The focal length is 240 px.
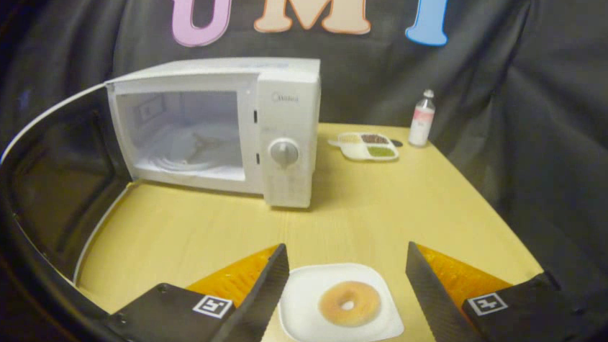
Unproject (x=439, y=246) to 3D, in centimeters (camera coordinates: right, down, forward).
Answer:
(22.2, 15.3, 32.2)

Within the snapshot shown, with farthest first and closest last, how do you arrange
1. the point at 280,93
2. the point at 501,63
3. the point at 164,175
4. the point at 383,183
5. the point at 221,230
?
the point at 501,63, the point at 383,183, the point at 164,175, the point at 221,230, the point at 280,93

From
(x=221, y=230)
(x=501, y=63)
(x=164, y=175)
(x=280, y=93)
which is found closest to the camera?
(x=280, y=93)

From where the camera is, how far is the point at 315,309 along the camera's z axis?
0.24 metres

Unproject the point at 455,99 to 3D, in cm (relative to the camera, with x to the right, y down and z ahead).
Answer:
(56.6, -30.2, 69.2)

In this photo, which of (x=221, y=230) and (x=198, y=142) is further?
(x=198, y=142)

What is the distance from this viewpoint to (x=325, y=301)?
23.6 cm

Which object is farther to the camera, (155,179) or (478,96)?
(478,96)

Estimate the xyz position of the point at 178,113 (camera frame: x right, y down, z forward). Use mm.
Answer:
(-354, -165, 549)

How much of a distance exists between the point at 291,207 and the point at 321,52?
0.53 m

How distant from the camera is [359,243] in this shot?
346 mm

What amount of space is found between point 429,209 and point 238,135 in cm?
47.5

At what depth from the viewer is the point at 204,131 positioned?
558 millimetres

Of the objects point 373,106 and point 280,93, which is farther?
point 373,106

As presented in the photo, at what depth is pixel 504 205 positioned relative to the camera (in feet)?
2.35

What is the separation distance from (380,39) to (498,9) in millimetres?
533

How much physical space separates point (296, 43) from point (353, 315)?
743 millimetres

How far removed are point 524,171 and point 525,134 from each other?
170mm

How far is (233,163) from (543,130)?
1.00 meters

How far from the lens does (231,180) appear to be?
1.391 ft

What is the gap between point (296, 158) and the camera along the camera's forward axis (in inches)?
13.62

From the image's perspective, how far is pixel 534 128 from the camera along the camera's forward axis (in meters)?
0.52

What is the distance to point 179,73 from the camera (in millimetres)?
299
